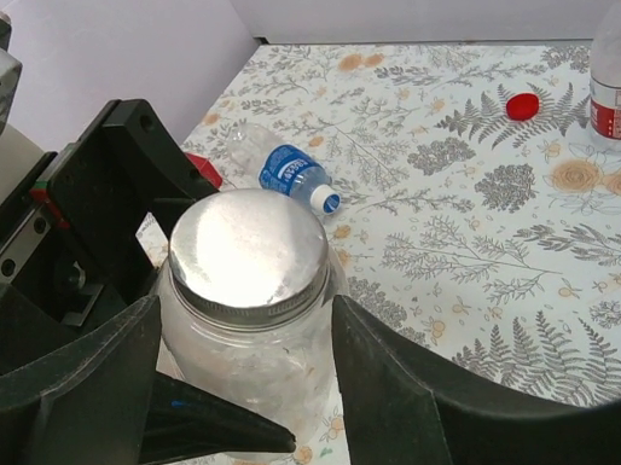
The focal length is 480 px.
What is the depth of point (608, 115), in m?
0.416
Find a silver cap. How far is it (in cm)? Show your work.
Pixel: (247, 254)
Endpoints: (169, 258), (326, 258)
Size in pixels = 326 - 169 = 157 px
Real size ≈ 5.1 cm
Depth = focal length × real size / size in pixels = 480 × 5.1 / 157 = 15.6 cm
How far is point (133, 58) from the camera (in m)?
0.790
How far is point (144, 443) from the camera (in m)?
0.182
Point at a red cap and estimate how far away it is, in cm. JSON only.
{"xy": [523, 105], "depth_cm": 52.0}
